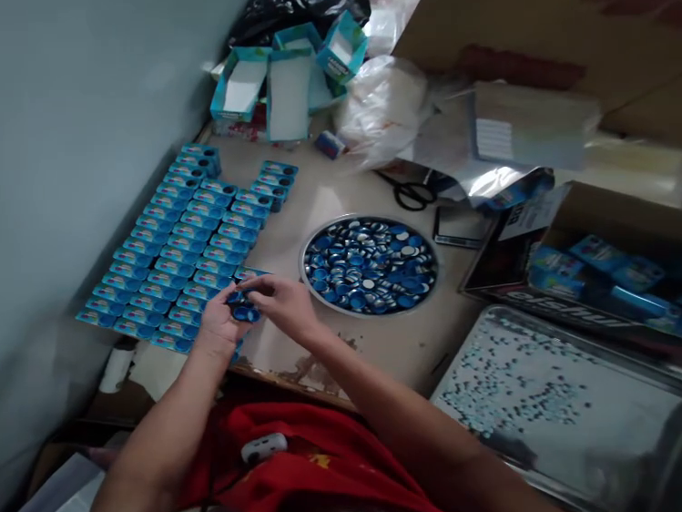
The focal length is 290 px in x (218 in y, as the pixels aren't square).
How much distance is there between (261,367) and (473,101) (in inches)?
35.73

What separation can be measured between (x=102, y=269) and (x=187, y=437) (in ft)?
1.429

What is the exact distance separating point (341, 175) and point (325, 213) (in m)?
0.136

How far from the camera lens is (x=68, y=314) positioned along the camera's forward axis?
464 millimetres

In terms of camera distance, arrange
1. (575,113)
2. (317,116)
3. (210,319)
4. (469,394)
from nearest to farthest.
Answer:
(210,319)
(469,394)
(317,116)
(575,113)

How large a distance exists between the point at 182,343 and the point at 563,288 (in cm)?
78.8

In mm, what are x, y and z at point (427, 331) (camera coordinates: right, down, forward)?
(177, 225, 743)

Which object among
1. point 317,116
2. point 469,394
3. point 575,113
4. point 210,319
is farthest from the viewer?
point 575,113

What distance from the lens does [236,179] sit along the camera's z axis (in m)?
0.705

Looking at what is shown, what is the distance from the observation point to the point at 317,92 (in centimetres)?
66.0

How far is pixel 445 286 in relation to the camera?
2.587 ft

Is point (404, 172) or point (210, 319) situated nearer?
point (210, 319)

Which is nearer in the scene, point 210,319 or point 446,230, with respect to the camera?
point 210,319

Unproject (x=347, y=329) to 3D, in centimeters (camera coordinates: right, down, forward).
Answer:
(1.0, 21.7, 68.4)

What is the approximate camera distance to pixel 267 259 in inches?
25.41

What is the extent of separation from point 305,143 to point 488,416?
2.990 feet

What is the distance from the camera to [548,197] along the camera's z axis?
30.95 inches

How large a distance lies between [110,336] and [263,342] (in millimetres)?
553

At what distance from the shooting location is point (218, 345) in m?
0.374

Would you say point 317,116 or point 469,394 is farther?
point 317,116

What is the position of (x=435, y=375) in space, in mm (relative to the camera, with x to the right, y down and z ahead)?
(187, 341, 713)

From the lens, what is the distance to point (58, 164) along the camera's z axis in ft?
2.243

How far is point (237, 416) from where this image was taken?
517 millimetres
